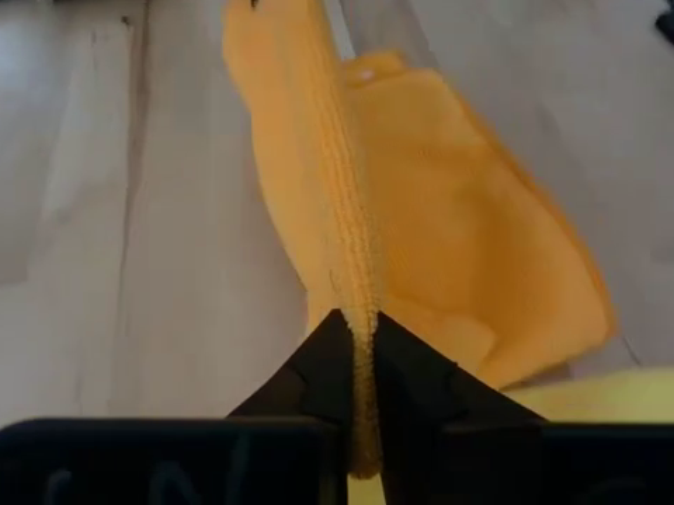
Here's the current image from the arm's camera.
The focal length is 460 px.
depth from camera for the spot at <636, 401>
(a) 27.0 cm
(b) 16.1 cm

b

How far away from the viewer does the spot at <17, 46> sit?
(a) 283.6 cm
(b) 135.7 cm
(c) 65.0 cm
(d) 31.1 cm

d

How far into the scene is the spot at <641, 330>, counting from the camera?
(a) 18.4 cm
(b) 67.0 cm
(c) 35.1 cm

a

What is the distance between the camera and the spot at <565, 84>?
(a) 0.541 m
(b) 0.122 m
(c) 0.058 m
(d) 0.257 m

d

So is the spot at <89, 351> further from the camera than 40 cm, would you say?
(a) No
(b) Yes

a

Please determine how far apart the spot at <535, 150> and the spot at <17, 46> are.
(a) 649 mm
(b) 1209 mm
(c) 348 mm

c

